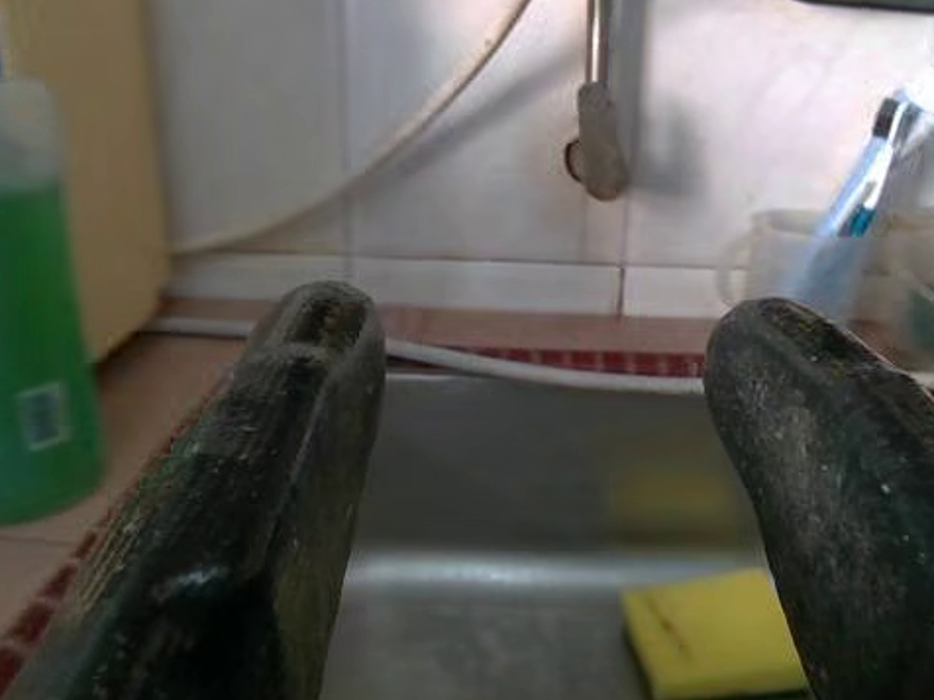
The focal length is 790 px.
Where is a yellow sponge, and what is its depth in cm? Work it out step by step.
Location: (709, 636)
Edges: (704, 579), (723, 697)
Span in the image = √((723 − 704)² + (697 − 579)²) = 120 px
Actual span ≈ 7.1 cm
Depth = focal length × actual span / span in the image = 790 × 7.1 / 120 = 46.7 cm
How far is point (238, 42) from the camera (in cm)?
50.7
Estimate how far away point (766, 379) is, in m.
0.089
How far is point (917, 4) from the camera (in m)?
0.487
